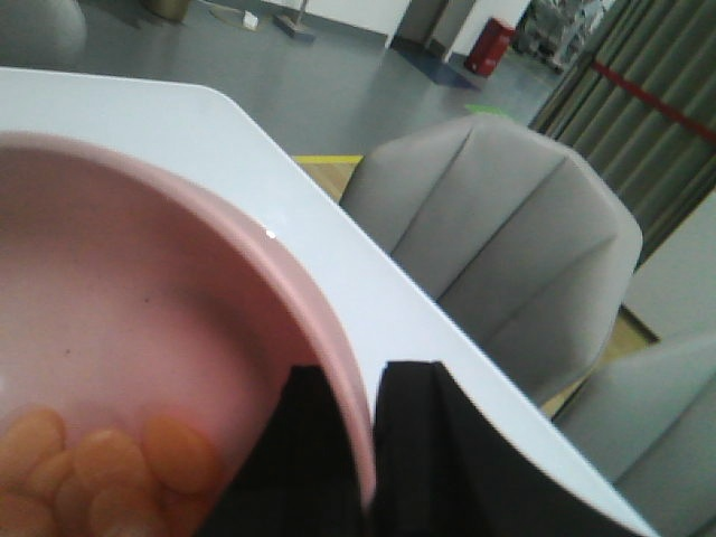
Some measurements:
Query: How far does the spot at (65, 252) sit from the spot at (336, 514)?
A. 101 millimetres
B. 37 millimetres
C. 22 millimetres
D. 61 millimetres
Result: A
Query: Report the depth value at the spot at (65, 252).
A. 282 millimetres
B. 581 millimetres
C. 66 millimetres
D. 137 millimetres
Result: D
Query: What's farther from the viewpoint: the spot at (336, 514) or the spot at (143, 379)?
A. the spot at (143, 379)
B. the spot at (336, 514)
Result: A
